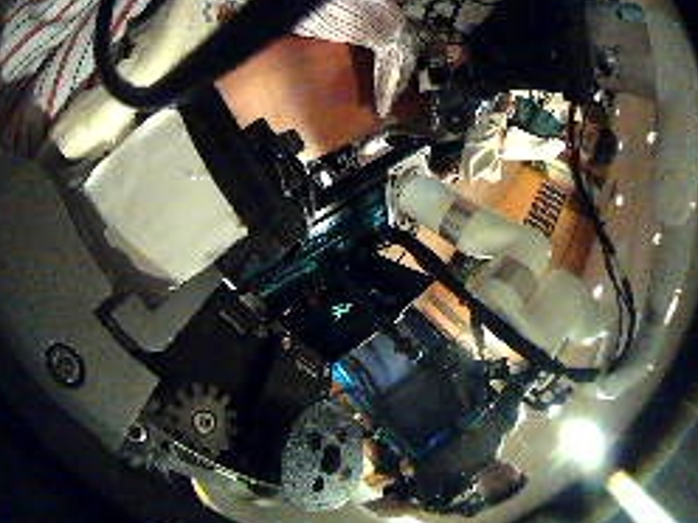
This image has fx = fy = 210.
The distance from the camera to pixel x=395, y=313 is 415 mm.
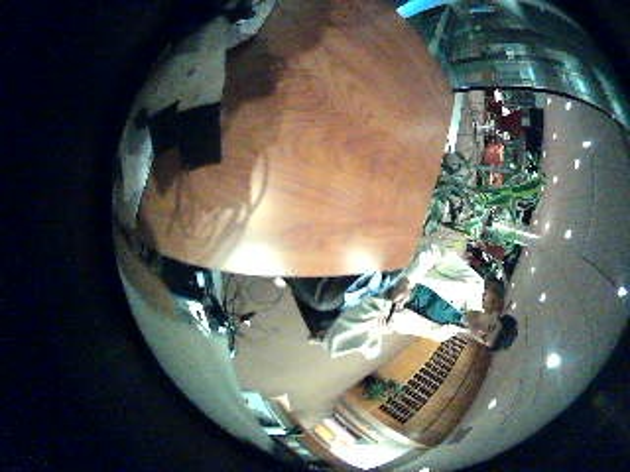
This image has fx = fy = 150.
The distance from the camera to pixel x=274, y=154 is 140 mm.
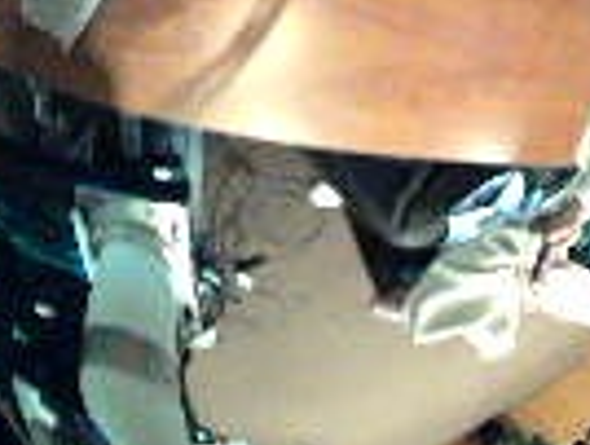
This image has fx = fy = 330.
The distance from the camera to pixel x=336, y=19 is 225 mm.
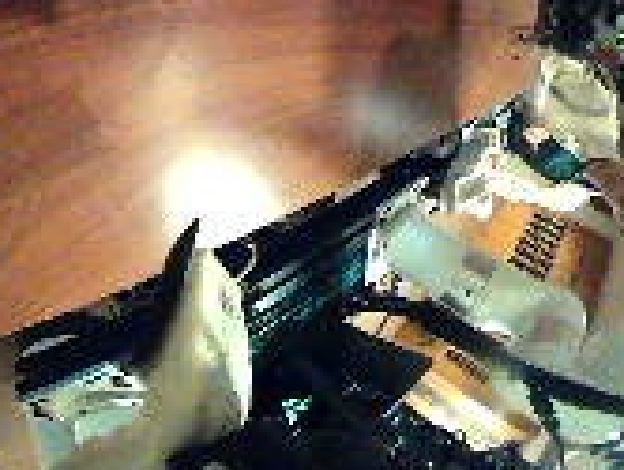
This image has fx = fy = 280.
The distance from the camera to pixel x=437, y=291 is 381 mm.
